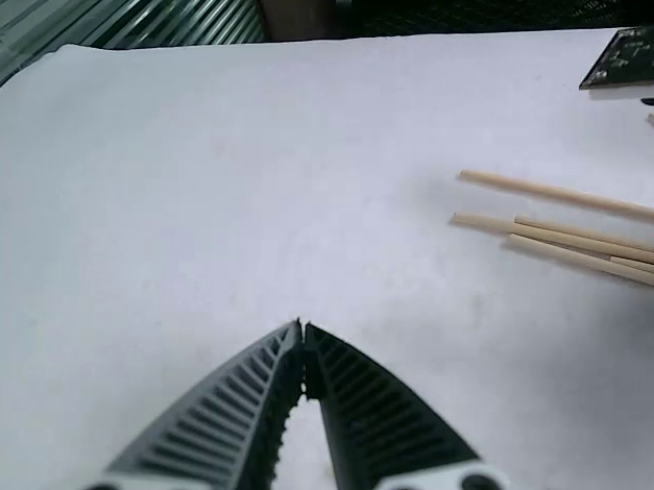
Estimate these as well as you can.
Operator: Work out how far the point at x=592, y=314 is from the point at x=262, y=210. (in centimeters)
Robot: 20.2
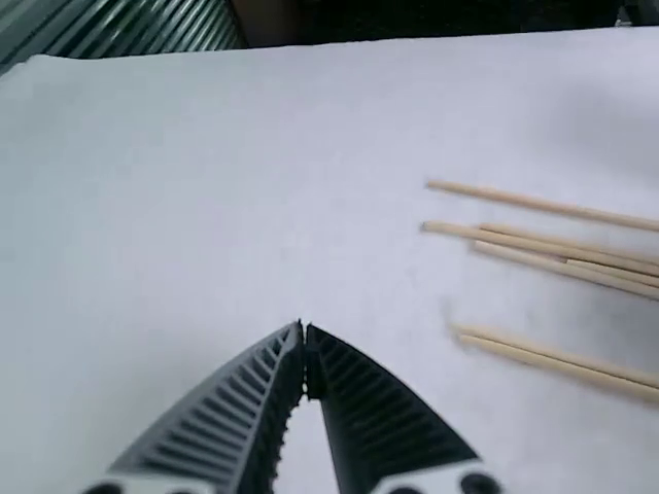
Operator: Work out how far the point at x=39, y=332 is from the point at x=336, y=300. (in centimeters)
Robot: 19.4
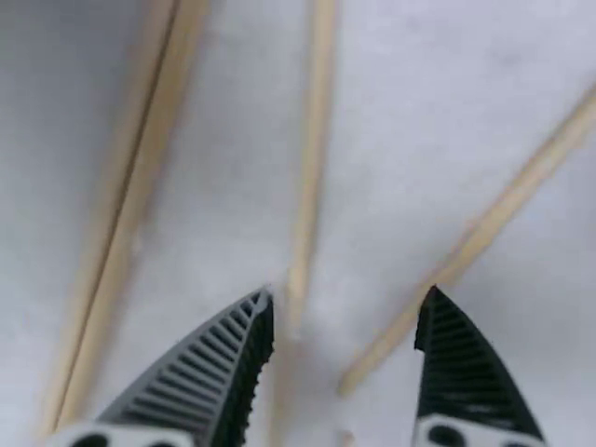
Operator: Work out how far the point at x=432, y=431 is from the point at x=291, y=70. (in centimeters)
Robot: 8.7
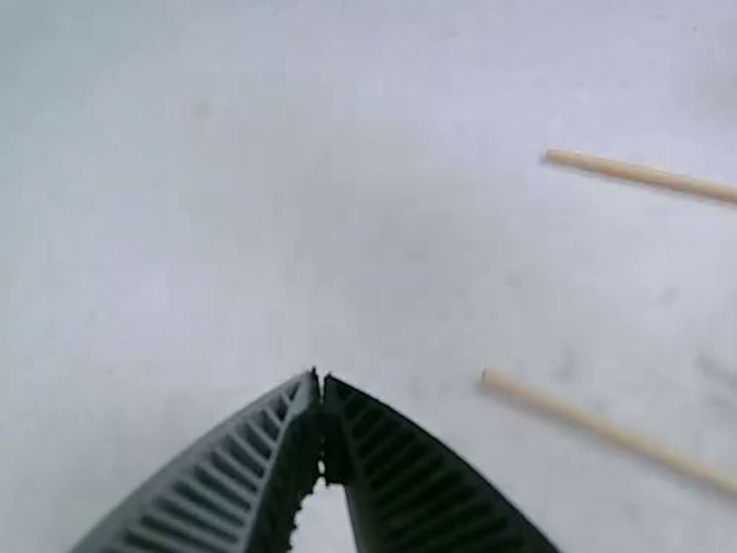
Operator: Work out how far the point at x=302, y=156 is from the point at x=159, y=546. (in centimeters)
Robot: 26.3
